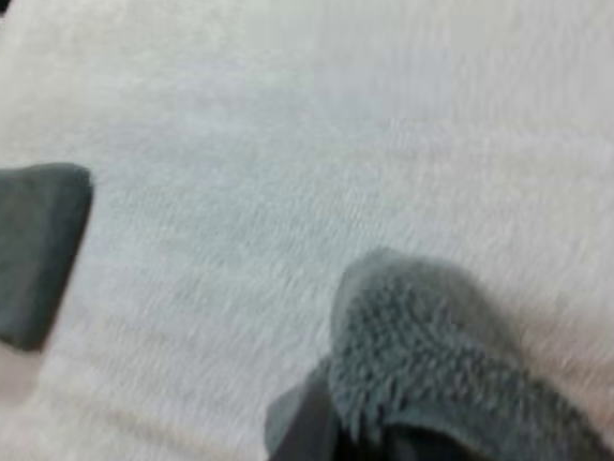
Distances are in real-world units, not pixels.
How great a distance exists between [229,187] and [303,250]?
0.085 meters

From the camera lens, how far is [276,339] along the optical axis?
0.436m

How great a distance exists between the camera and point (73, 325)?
50.3 cm

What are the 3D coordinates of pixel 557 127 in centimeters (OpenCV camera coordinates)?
(15.8, -6.5, 41.2)

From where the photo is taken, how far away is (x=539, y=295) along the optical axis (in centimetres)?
38.0

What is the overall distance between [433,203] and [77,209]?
28.7cm

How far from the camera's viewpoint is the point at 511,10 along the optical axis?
1.479ft

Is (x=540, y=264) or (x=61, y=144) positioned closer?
(x=540, y=264)

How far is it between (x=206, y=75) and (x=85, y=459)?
30.8 cm

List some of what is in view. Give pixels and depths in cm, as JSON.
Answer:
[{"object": "folded towel", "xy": [19, 250], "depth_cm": 52.3}]

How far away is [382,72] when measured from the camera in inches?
18.88

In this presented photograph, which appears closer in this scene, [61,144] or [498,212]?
[498,212]

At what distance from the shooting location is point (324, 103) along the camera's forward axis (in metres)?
0.491

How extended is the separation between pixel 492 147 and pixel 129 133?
300 millimetres

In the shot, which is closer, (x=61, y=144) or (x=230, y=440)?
(x=230, y=440)

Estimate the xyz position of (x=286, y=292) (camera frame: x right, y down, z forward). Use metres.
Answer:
(-0.014, 0.042, 0.447)

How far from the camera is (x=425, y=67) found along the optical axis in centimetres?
46.6

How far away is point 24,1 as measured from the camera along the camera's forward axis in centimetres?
67.6
